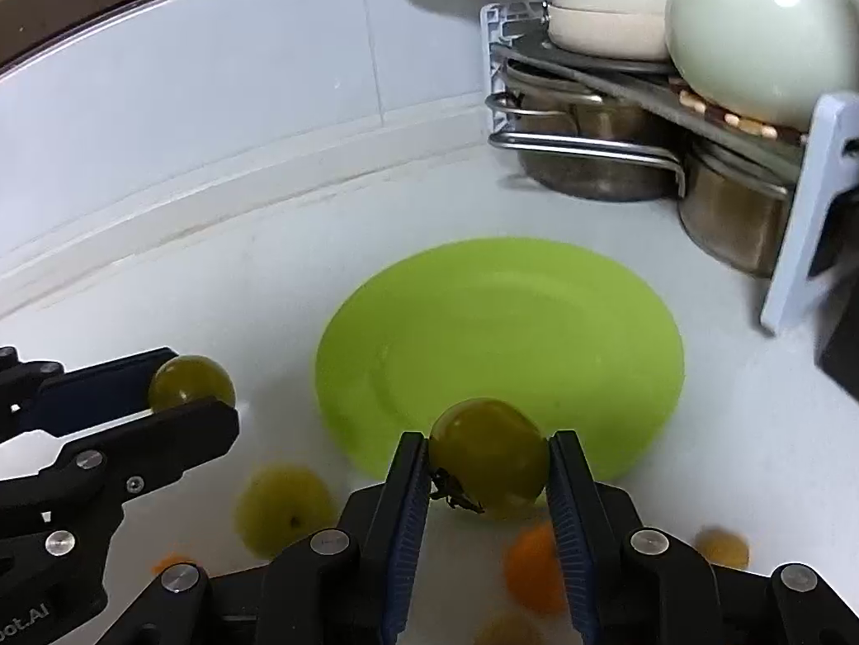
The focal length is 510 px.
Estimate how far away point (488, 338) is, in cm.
32.6
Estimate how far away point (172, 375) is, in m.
0.128
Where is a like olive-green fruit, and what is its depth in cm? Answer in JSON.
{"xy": [493, 455], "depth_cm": 10.7}
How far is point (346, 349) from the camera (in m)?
0.309
